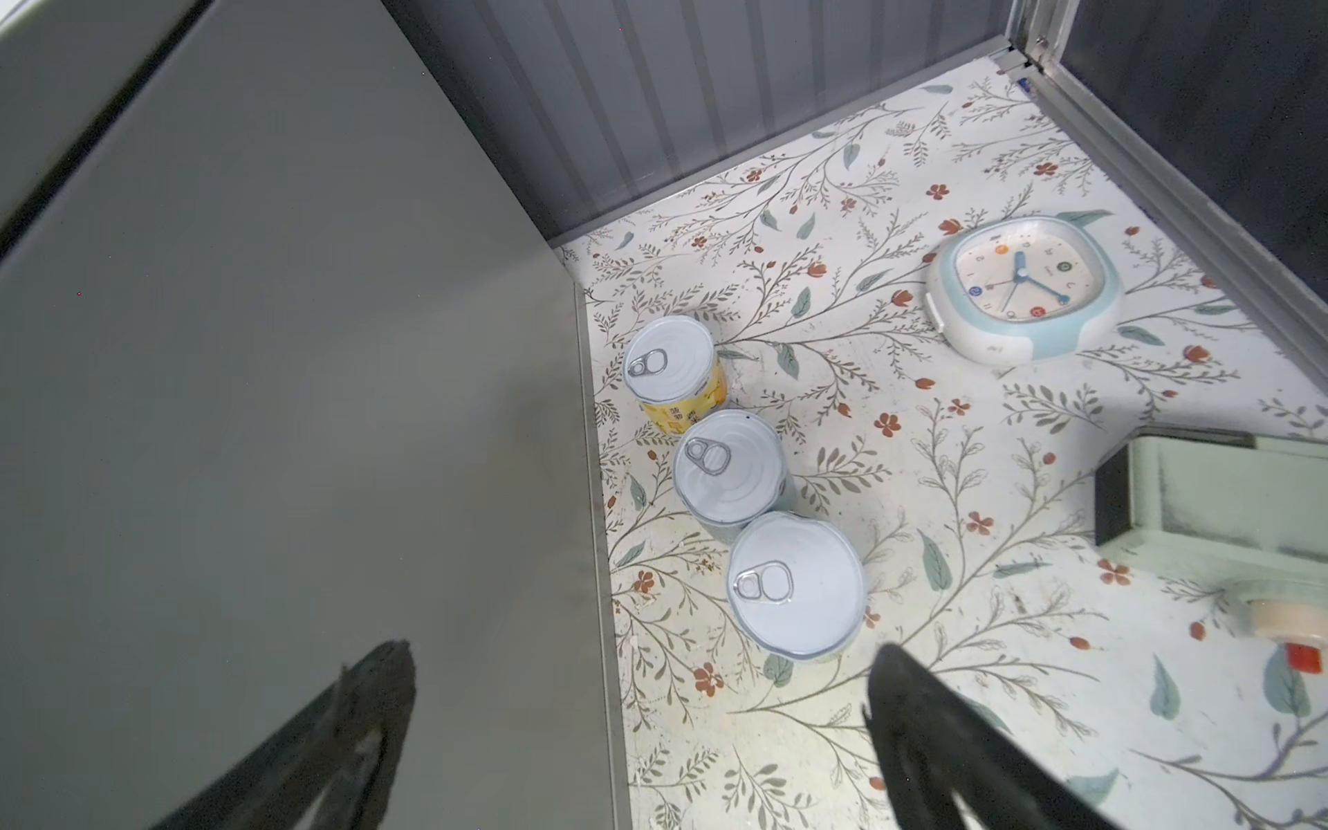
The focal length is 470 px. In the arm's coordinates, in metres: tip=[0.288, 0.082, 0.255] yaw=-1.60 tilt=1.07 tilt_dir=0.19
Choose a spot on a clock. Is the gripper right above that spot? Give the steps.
Clock: at (1024, 288)
Spot straight below the gripper: (786, 700)
Offset right in the picture ≈ 0.201 m
Offset up in the picture ≈ 0.220 m
Picture right, in the arm's axes = (cos(yaw), sin(yaw)) = (cos(-1.60), sin(-1.60)) = (-0.029, -1.000)
Picture up, in the arm's axes = (-sin(yaw), cos(yaw)) = (1.000, -0.029)
Move = offset right × picture right + offset up × picture up = 0.201 × (-0.029, -1.000) + 0.220 × (1.000, -0.029) = (0.214, -0.207) m
Target = tip + move = (0.288, 0.082) + (0.214, -0.207) = (0.502, -0.125) m
Length of the move = √(0.214² + (-0.207)²) = 0.298 m
Lined up (within 0.02 m)? 0.298 ≥ 0.02, so no
